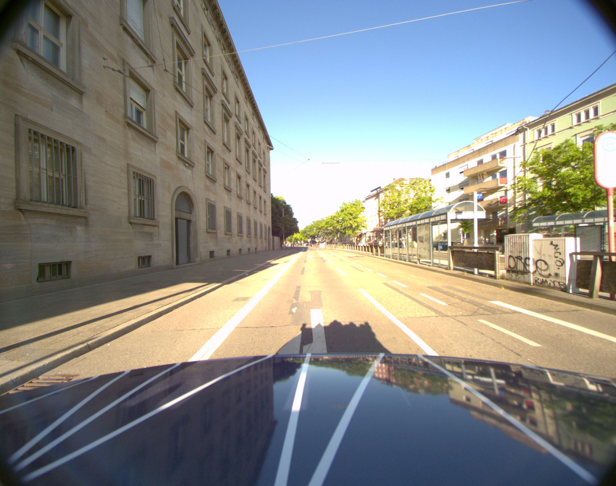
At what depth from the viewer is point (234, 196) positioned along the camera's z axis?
21.4m

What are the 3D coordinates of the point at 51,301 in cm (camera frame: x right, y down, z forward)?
(-701, 152, 589)

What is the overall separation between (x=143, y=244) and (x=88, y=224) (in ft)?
8.09

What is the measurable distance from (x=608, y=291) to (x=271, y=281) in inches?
375

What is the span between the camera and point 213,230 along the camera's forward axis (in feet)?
54.1

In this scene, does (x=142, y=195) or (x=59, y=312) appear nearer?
(x=59, y=312)

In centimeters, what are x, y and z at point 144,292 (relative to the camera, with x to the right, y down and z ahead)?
(-541, 155, 712)

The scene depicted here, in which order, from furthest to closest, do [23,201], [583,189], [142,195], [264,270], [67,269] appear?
[583,189] > [264,270] > [142,195] > [67,269] > [23,201]

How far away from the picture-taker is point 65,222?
260 inches

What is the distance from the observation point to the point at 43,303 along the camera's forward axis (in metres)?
5.67

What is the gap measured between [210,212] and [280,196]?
4682 cm

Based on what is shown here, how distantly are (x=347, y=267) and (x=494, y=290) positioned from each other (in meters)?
7.97

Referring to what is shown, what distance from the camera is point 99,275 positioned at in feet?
24.9

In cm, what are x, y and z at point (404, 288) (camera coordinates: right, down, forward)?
(324, 147, 737)

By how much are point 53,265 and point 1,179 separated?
240 cm

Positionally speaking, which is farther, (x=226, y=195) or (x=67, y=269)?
(x=226, y=195)

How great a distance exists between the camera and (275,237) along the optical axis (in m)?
48.8

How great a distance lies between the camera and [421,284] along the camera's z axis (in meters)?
7.93

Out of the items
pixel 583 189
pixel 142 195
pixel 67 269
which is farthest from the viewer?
pixel 583 189

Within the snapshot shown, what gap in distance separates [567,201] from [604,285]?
25116 mm

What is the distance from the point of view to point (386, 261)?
52.3ft

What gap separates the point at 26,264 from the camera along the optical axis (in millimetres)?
5676

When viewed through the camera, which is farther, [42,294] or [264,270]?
[264,270]
